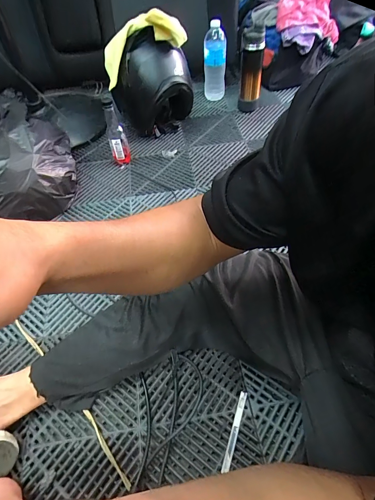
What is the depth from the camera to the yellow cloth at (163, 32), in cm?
87.1
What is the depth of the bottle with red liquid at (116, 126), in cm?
88.6
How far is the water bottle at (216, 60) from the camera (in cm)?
109.6
